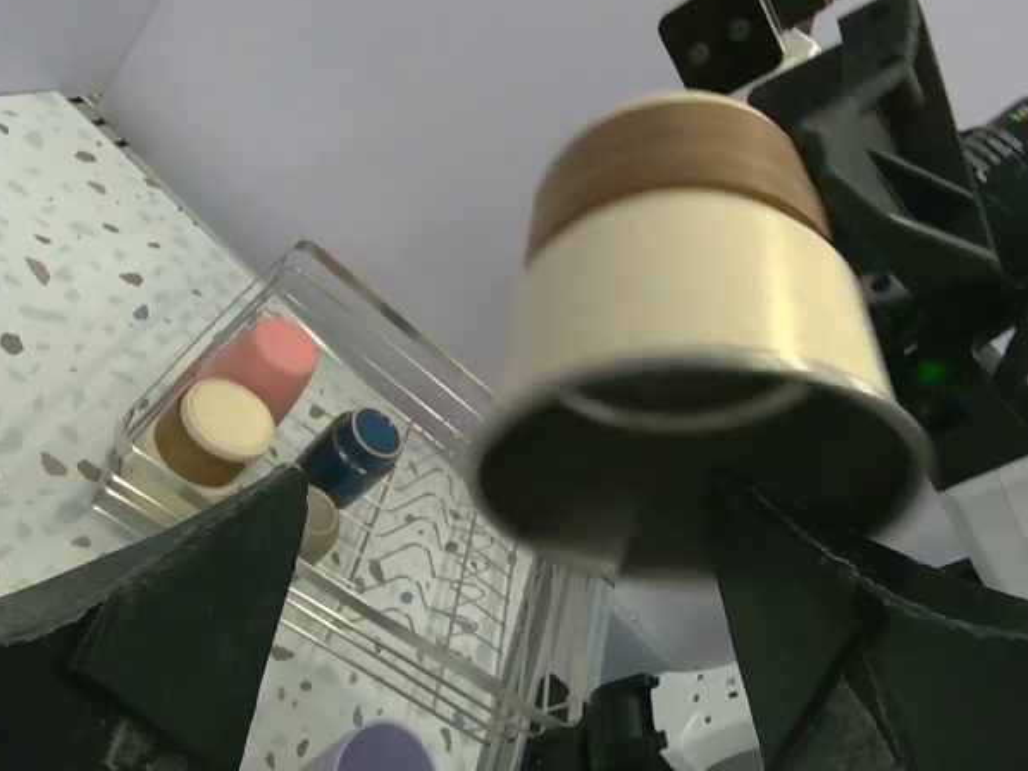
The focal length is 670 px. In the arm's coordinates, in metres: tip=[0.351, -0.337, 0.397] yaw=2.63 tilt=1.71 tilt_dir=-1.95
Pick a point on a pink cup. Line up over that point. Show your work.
Pink cup: pixel (269, 358)
Going straight down, the gripper lands at: (506, 474)
Error right in the picture ≈ -0.009 m
Error up in the picture ≈ 0.286 m
Picture right, in the arm's axes = (cos(yaw), sin(yaw)) = (cos(2.63), sin(2.63)) = (-0.872, 0.490)
Picture up, in the arm's axes = (-sin(yaw), cos(yaw)) = (-0.490, -0.872)
Move = error right * picture right + error up * picture up = -0.009 * (-0.872, 0.490) + 0.286 * (-0.490, -0.872) = (-0.132, -0.254) m
Goal = tip + move = (0.351, -0.337) + (-0.132, -0.254) = (0.219, -0.591) m
Length of the move = sqrt((-0.132)^2 + (-0.254)^2) = 0.286 m
Lined up before moving (within 0.02 m)? 0.286 >= 0.02, so no
